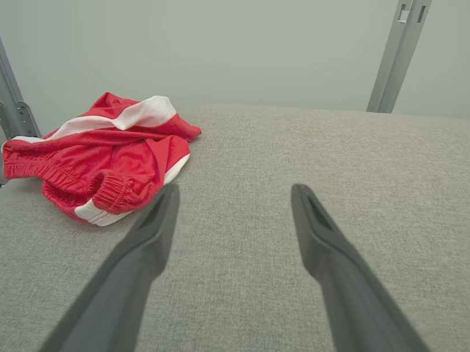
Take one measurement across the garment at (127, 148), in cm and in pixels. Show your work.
Physical size ≈ 15.7 cm
Edges: (42, 190), (185, 121)
Size in the image = √((185 − 42)² + (190 − 121)²) = 159 px
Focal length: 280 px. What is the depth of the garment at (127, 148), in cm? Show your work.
Distance = focal length × physical size / size in the image = 280 × 15.7 / 159 = 27.6 cm
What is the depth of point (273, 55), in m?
0.685
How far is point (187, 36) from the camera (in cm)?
67.1
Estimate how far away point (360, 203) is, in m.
0.252
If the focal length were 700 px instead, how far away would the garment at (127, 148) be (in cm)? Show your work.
Distance = focal length × physical size / size in the image = 700 × 15.7 / 159 = 69.1 cm
